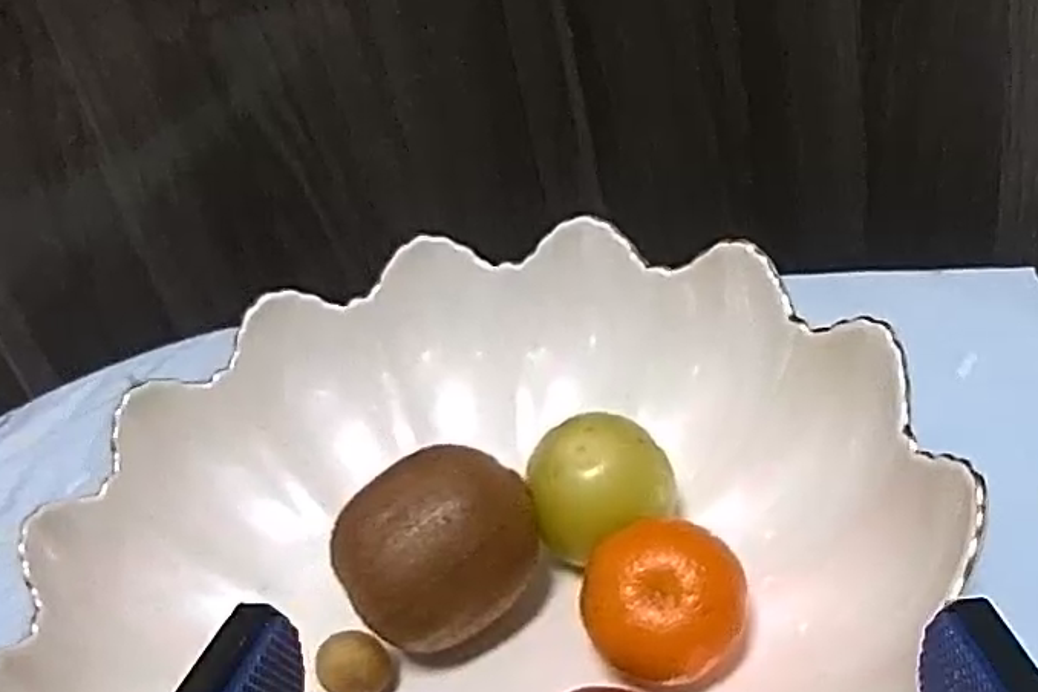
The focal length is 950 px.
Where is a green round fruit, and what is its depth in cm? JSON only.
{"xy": [600, 489], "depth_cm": 28.0}
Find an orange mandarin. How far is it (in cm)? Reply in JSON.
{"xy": [662, 599], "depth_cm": 24.9}
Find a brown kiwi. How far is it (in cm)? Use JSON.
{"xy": [437, 550], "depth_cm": 26.0}
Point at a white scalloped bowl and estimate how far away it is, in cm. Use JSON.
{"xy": [444, 343], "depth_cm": 35.2}
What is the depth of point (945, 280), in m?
0.399
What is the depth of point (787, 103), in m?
0.516
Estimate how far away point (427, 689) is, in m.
0.276
